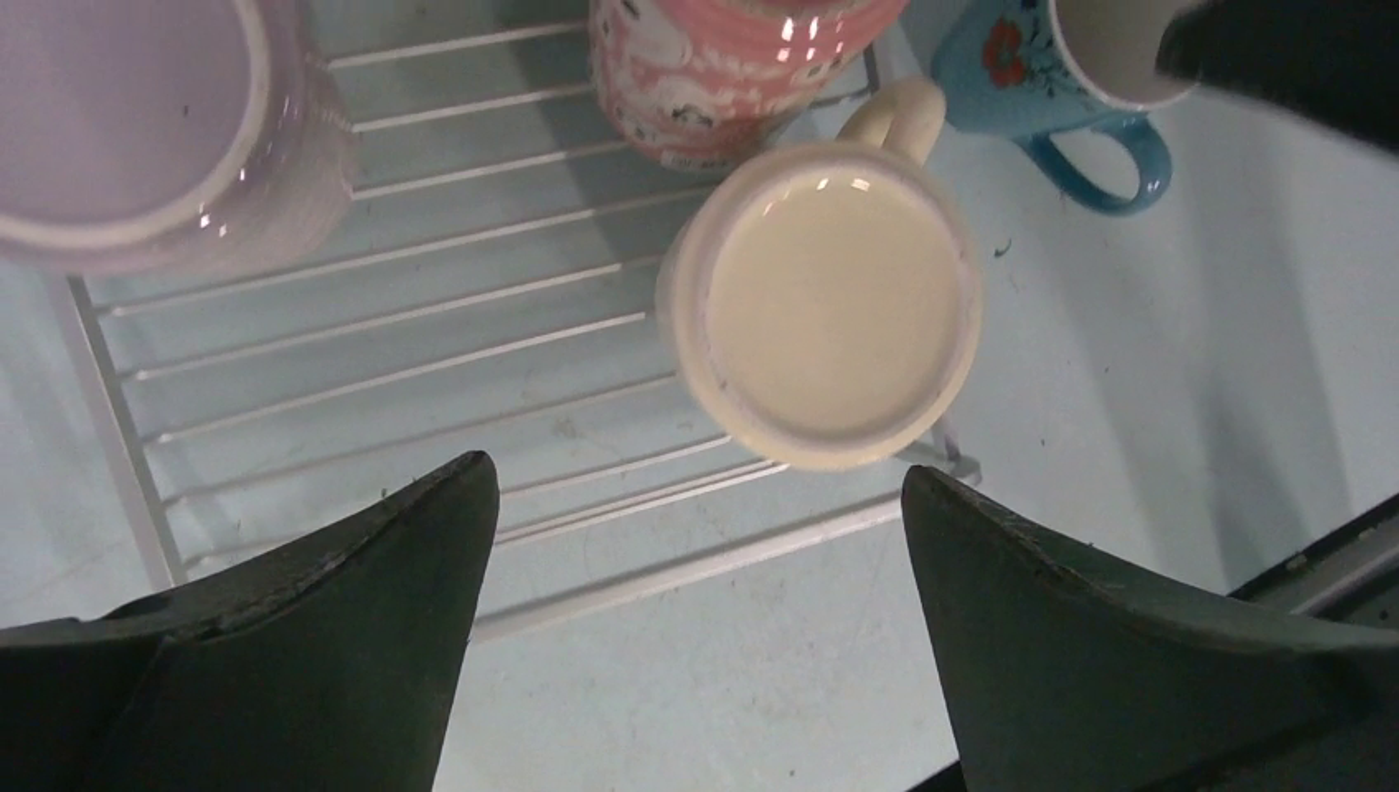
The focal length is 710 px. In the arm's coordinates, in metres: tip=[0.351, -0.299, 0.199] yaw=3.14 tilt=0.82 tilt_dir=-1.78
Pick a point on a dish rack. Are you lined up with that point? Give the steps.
Dish rack: at (289, 386)
Going straight down, the gripper lands at: (615, 404)
Error right in the picture: about -0.141 m
Error up in the picture: about 0.011 m
Picture right, in the arm's axes = (cos(yaw), sin(yaw)) = (cos(3.14), sin(3.14)) = (-1.000, 0.002)
Picture up, in the arm's axes = (-sin(yaw), cos(yaw)) = (-0.002, -1.000)
Move = error right * picture right + error up * picture up = -0.141 * (-1.000, 0.002) + 0.011 * (-0.002, -1.000) = (0.141, -0.011) m
Target = tip + move = (0.351, -0.299) + (0.141, -0.011) = (0.492, -0.310) m
Distance to move = sqrt(0.141^2 + (-0.011)^2) = 0.141 m
Lined up (within 0.02 m)? 0.141 >= 0.02, so no
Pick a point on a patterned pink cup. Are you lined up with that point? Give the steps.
Patterned pink cup: at (711, 66)
Going straight down, the gripper lands at: (615, 404)
Error right in the picture: about 0.014 m
Error up in the picture: about 0.102 m
Picture right, in the arm's axes = (cos(yaw), sin(yaw)) = (cos(3.14), sin(3.14)) = (-1.000, 0.002)
Picture up, in the arm's axes = (-sin(yaw), cos(yaw)) = (-0.002, -1.000)
Move = error right * picture right + error up * picture up = 0.014 * (-1.000, 0.002) + 0.102 * (-0.002, -1.000) = (-0.014, -0.102) m
Target = tip + move = (0.351, -0.299) + (-0.014, -0.102) = (0.337, -0.401) m
Distance to move = sqrt((-0.014)^2 + (-0.102)^2) = 0.103 m
Lined up (within 0.02 m)? 0.103 >= 0.02, so no
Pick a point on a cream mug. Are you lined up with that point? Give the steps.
Cream mug: at (819, 287)
Going straight down, the gripper lands at: (615, 404)
Error right in the picture: about 0.051 m
Error up in the picture: about 0.045 m
Picture right, in the arm's axes = (cos(yaw), sin(yaw)) = (cos(3.14), sin(3.14)) = (-1.000, 0.002)
Picture up, in the arm's axes = (-sin(yaw), cos(yaw)) = (-0.002, -1.000)
Move = error right * picture right + error up * picture up = 0.051 * (-1.000, 0.002) + 0.045 * (-0.002, -1.000) = (-0.051, -0.045) m
Target = tip + move = (0.351, -0.299) + (-0.051, -0.045) = (0.300, -0.344) m
Distance to move = sqrt((-0.051)^2 + (-0.045)^2) = 0.068 m
Lined up (within 0.02 m)? 0.068 >= 0.02, so no
